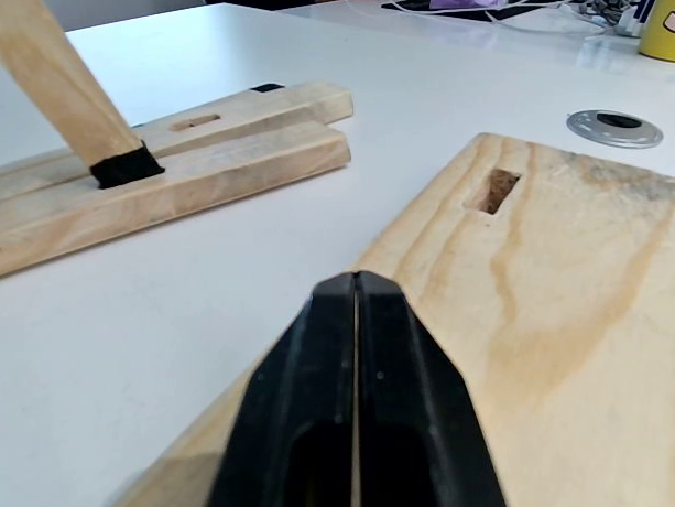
Q1. Guess how far the surface at (60,207) is from the lens.
A. 15.3 centimetres
B. 22.1 centimetres
A1. A

Q2. Guess how far the surface at (162,206) is from the lens.
A. 16.7 centimetres
B. 35.1 centimetres
A2. A

Q3. Guess how far the surface at (343,225) is from the lens.
A. 16.4 centimetres
B. 27.8 centimetres
A3. A

